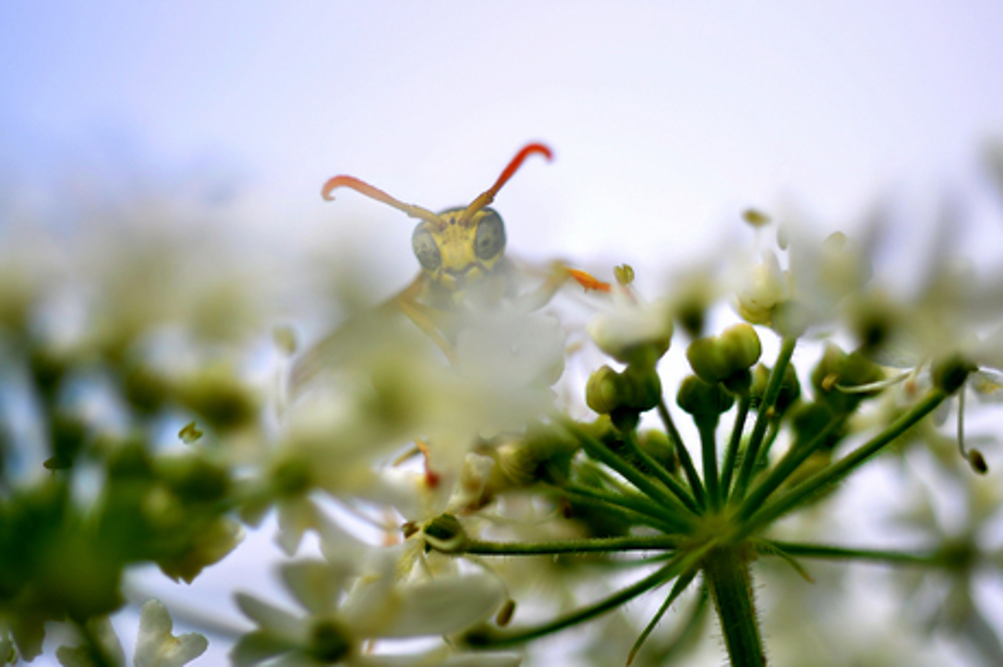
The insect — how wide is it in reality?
0.8 cm
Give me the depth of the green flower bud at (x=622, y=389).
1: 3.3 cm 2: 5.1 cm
2
